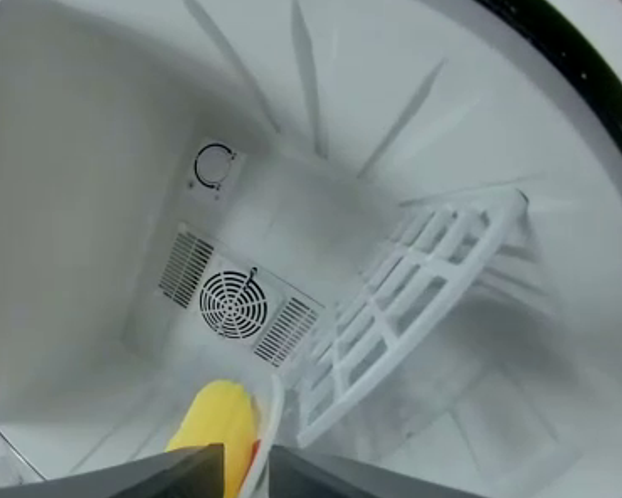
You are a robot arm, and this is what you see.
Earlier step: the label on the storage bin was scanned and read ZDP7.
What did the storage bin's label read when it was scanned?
ZDP7

Can you estimate how far the surface at x=377, y=123 is from the round fan grille seen at x=231, y=300?
approx. 8.7 in

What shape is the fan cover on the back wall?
The fan cover is round.

Please give distance of the surface at x=335, y=234 from the surface at x=133, y=453.
approx. 12.7 in

Could you work out the distance between the surface at x=179, y=364 and the surface at x=163, y=120?
approx. 11.4 in

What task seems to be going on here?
Putting an item into or taking it out of a small fridge

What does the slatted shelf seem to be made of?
White plastic

